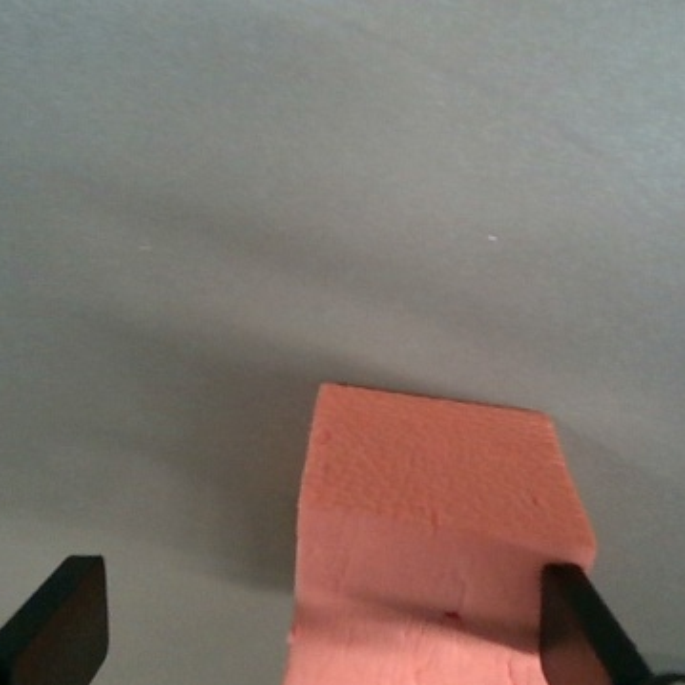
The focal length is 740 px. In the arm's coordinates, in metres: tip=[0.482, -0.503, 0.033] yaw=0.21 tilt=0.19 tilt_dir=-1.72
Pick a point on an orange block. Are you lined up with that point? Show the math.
Orange block: at (424, 592)
Going straight down, the gripper lands at: (325, 604)
Error right in the picture ≈ 0.023 m
Error up in the picture ≈ 0.015 m
Picture right, in the arm's axes = (cos(yaw), sin(yaw)) = (cos(0.21), sin(0.21)) = (0.978, 0.208)
Picture up, in the arm's axes = (-sin(yaw), cos(yaw)) = (-0.208, 0.978)
Move = error right * picture right + error up * picture up = 0.023 * (0.978, 0.208) + 0.015 * (-0.208, 0.978) = (0.019, 0.019) m
Target = tip + move = (0.482, -0.503) + (0.019, 0.019) = (0.501, -0.484) m
Distance to move = sqrt(0.019^2 + 0.019^2) = 0.027 m
Lined up (within 0.02 m)? 0.027 >= 0.02, so no
